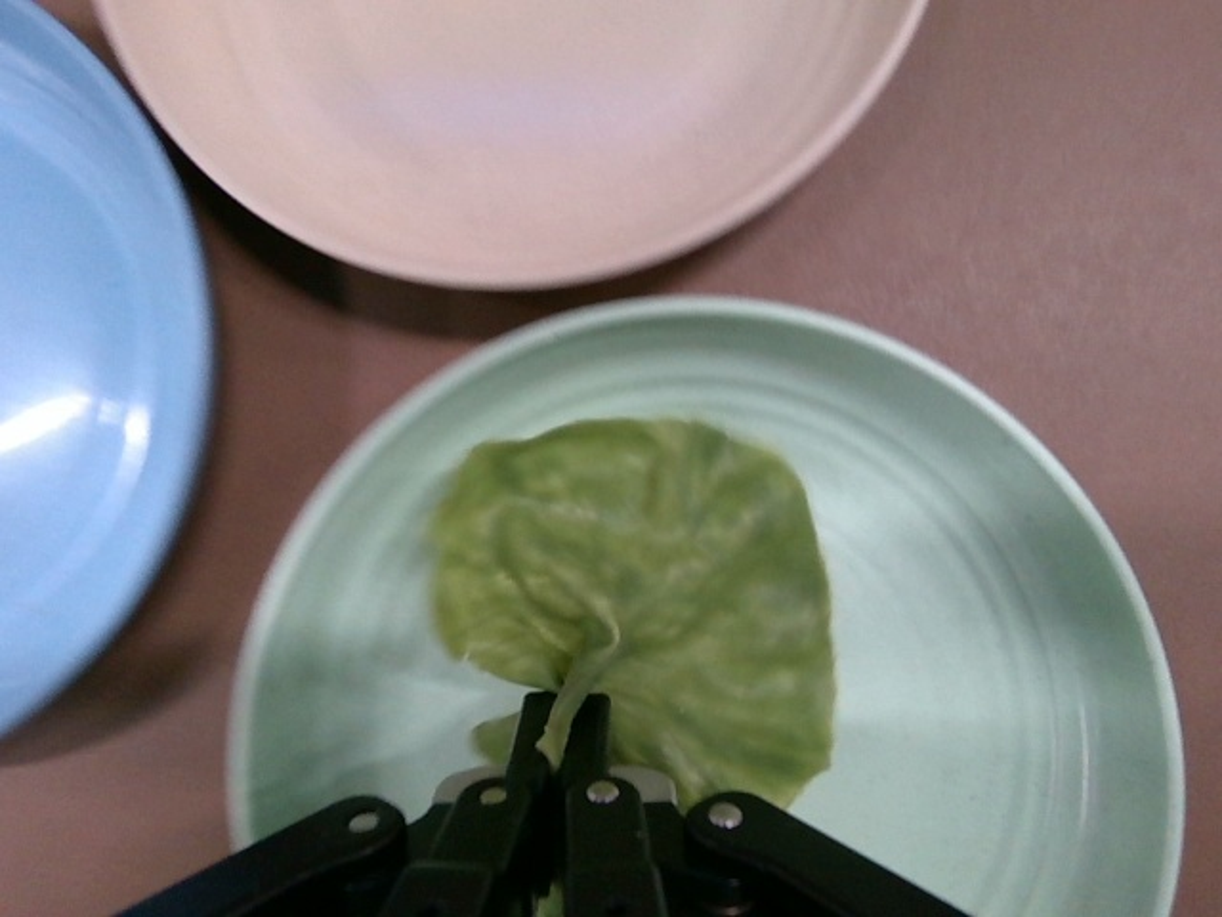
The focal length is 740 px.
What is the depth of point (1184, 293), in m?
0.18
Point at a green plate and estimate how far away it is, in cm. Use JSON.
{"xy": [1007, 768], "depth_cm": 16.4}
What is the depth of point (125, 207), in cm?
18.0
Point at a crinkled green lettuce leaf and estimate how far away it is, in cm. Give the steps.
Location: (634, 562)
Edge pixels: (435, 617), (829, 609)
Apparent size = √((829 − 435)² + (617 − 609)²) = 394 px
Real size ≈ 8.5 cm
Distance from the camera = focal length × real size ÷ apparent size = 740 × 8.5 ÷ 394 = 16.0 cm
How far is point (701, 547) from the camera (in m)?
0.16
